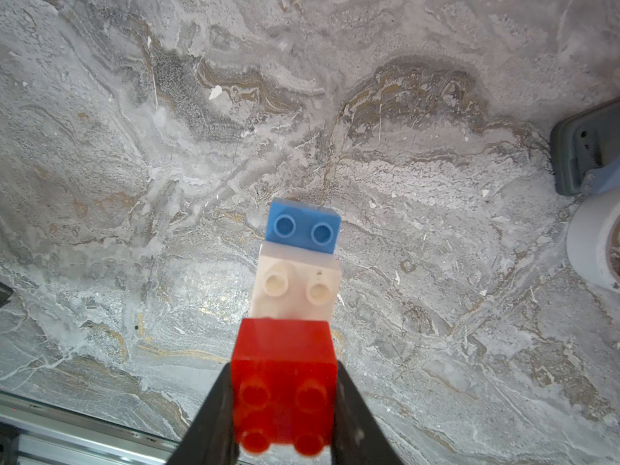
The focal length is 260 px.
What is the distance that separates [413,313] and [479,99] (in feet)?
0.596

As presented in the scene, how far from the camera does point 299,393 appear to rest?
0.074 meters

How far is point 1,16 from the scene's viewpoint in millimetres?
179

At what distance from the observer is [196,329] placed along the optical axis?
9.74 inches

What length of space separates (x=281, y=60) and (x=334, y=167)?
0.091 meters

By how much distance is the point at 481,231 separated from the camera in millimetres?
249

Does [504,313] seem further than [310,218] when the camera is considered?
Yes

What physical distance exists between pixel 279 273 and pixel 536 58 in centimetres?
26.8

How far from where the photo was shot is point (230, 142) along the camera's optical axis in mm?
215

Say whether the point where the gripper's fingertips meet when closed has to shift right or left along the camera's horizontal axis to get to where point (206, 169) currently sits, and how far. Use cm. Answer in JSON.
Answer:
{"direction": "left", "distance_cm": 8.2}

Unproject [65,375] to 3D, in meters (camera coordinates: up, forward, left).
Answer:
(-0.139, 0.247, 0.254)

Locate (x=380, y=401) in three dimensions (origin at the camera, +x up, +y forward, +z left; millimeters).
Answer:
(-164, 281, -71)

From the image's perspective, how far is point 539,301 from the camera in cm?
26.9

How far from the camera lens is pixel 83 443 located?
0.865ft

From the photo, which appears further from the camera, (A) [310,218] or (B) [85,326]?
(B) [85,326]

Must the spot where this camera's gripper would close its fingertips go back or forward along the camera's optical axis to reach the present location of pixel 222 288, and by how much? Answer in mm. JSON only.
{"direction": "forward", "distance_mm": 146}

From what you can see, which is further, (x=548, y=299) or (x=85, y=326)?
(x=548, y=299)

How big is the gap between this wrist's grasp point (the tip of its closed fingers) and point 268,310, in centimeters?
2.3

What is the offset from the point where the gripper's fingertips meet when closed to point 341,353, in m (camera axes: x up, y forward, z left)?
(-0.063, 0.170, -0.039)

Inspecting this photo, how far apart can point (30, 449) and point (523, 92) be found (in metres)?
0.585

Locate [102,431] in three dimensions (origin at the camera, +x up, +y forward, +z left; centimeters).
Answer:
(-20.3, 26.4, 22.7)

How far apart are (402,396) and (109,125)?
366 millimetres

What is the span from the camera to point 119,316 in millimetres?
238

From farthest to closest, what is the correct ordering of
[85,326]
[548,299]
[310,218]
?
1. [548,299]
2. [85,326]
3. [310,218]

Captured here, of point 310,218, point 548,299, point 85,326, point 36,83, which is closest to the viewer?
point 310,218

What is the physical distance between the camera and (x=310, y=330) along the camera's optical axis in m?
0.089

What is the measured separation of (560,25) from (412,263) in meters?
0.203
